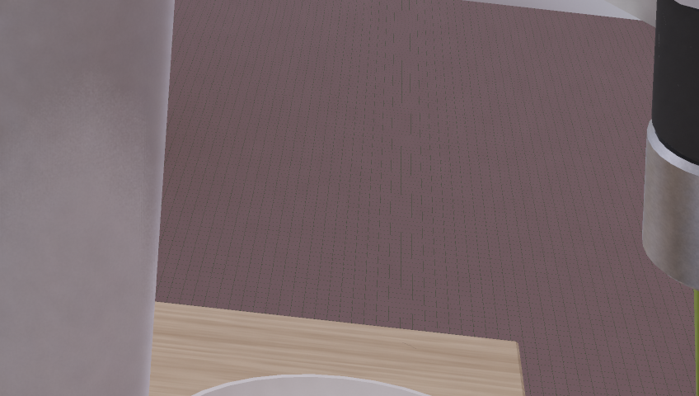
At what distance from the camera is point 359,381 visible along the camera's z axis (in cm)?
92.7

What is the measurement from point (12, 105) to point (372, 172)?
11.549 ft

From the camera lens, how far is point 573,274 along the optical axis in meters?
3.538

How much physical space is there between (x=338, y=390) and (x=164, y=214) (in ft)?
8.844

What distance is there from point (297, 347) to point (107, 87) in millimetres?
637

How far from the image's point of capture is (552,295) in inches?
135.05

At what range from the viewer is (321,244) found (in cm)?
354.1

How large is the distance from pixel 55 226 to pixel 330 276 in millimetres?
2956

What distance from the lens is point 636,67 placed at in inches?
194.18

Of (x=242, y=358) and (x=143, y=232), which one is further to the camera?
(x=242, y=358)

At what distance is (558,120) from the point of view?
174.12 inches

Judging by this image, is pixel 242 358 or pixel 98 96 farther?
pixel 242 358

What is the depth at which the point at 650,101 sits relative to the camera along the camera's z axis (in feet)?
15.278

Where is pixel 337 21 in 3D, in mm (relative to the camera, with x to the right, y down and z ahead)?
(-32, -477, 5039)

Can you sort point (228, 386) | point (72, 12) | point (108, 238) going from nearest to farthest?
point (72, 12), point (108, 238), point (228, 386)

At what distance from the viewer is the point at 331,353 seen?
3.500 ft

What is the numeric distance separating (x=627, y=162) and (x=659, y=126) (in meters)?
3.599

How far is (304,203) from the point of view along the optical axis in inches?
147.00

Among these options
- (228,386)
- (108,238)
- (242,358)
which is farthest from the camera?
(242,358)

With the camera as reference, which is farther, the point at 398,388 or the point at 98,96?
the point at 398,388

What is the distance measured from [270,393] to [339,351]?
0.509ft

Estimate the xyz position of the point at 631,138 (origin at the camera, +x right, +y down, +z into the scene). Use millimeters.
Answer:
(659, -139, 4359)

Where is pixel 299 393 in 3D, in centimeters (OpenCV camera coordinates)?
(-2.5, 9.7, 92.4)
